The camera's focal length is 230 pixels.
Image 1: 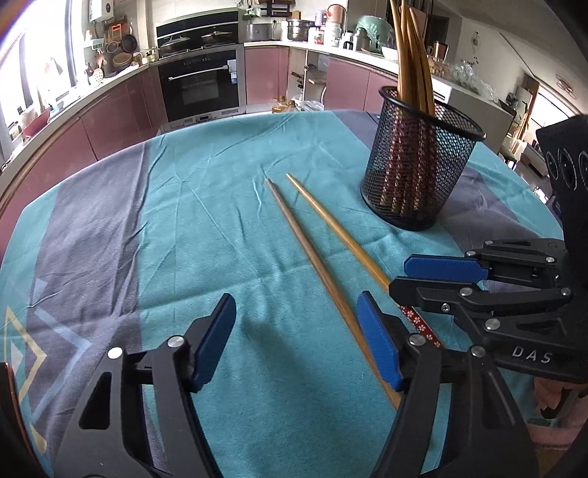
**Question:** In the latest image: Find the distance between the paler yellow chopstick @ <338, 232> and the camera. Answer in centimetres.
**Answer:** 17 centimetres

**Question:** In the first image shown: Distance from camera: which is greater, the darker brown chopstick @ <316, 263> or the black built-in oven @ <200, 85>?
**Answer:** the black built-in oven

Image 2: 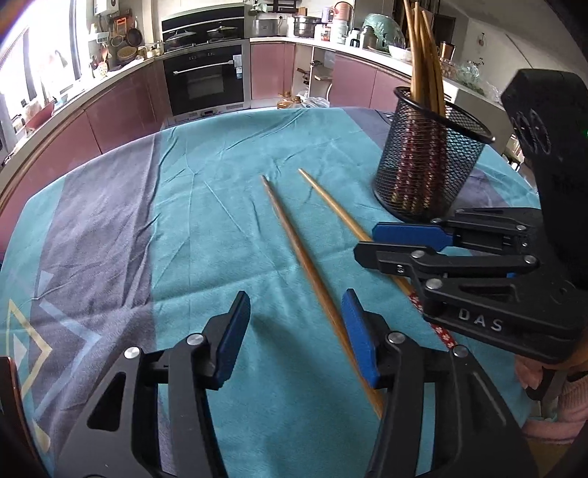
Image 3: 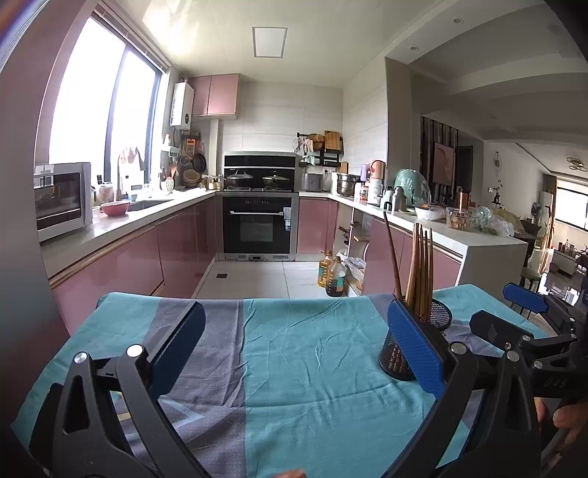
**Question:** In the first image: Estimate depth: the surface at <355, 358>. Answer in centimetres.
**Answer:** 11 centimetres

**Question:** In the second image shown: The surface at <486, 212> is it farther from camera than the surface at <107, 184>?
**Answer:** no

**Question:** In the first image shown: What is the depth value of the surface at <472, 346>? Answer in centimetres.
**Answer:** 6 centimetres

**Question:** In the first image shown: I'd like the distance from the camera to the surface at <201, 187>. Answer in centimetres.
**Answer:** 19 centimetres

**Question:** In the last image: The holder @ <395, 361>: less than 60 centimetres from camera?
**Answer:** yes

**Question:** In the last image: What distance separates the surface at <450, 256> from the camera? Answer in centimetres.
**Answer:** 72 centimetres

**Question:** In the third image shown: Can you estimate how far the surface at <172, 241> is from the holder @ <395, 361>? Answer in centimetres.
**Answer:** 130 centimetres

